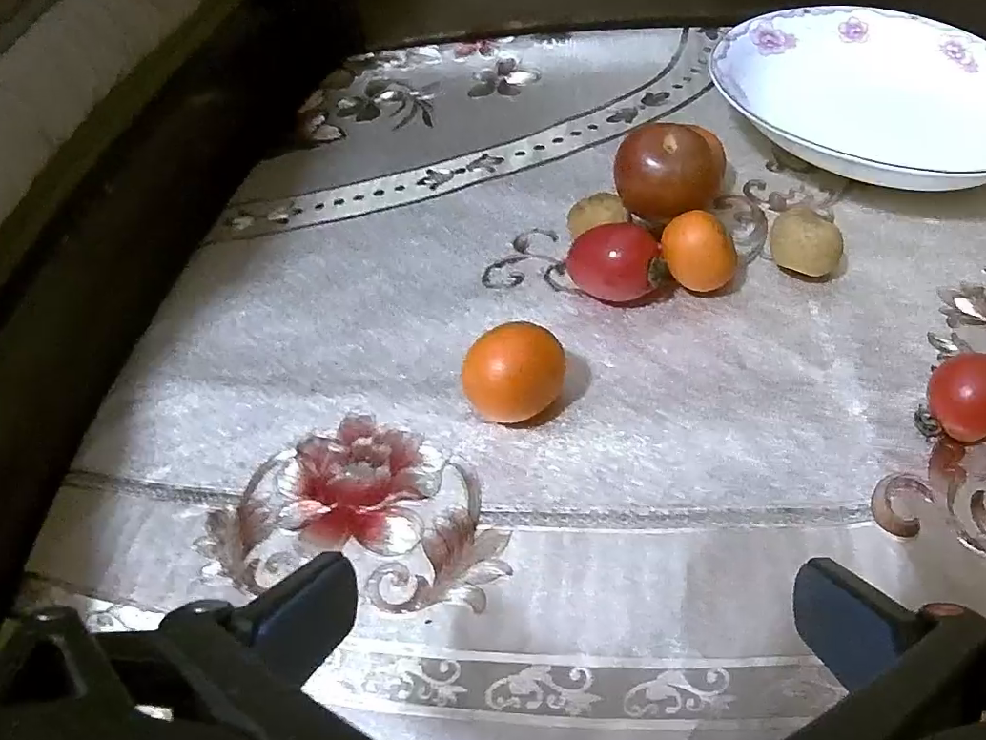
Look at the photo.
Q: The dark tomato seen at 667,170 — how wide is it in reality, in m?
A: 0.043 m
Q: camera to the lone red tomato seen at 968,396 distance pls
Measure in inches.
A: 7.7 in
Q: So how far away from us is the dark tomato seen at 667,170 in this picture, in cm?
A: 25.1 cm
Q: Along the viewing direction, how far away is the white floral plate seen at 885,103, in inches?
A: 12.9 in
